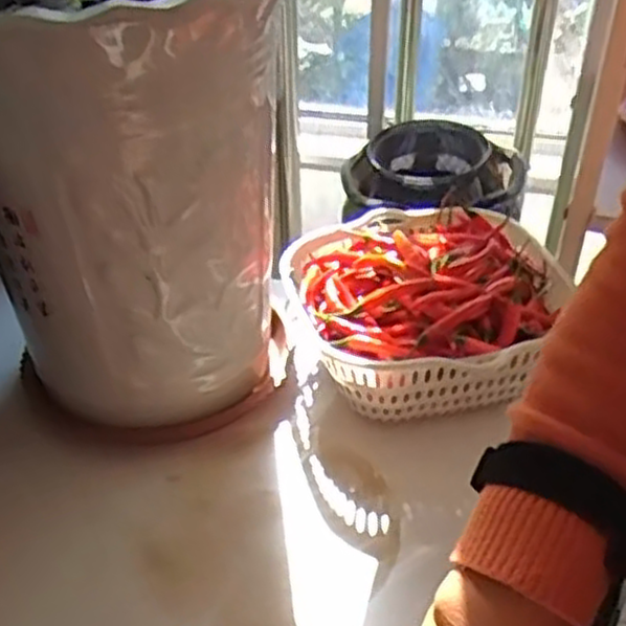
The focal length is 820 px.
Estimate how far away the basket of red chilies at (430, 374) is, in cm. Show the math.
Endpoints: (282, 289), (573, 289)
Real span ≈ 21.4 cm
Apparent span = 573 − 282 = 291 px
Depth = focal length × real span / apparent span = 820 × 21.4 / 291 = 60.3 cm
